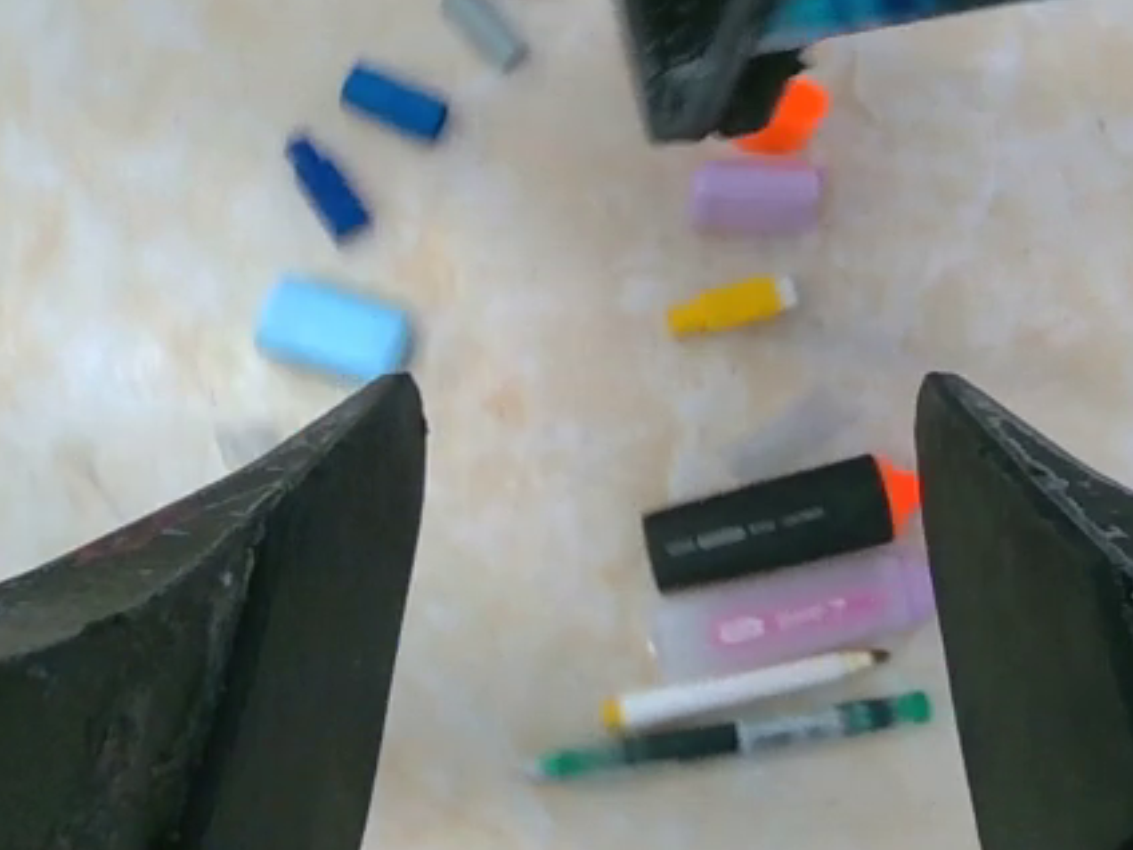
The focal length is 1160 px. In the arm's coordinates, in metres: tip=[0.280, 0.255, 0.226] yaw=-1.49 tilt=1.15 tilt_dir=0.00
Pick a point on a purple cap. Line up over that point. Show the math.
Purple cap: pixel (760, 193)
Going straight down, the gripper lands at: (565, 506)
Gap right in the picture ≈ 0.056 m
Gap up in the picture ≈ 0.095 m
Picture right, in the arm's axes = (cos(yaw), sin(yaw)) = (cos(-1.49), sin(-1.49)) = (0.081, -0.997)
Picture up, in the arm's axes = (-sin(yaw), cos(yaw)) = (0.997, 0.081)
Move = gap right · picture right + gap up · picture up = 0.056 · (0.081, -0.997) + 0.095 · (0.997, 0.081) = (0.099, -0.048) m
New position = tip + move = (0.280, 0.255) + (0.099, -0.048) = (0.379, 0.207) m
Distance to move = √(0.099² + (-0.048)²) = 0.110 m
Already lined up (within 0.02 m)? 0.110 ≥ 0.02, so no
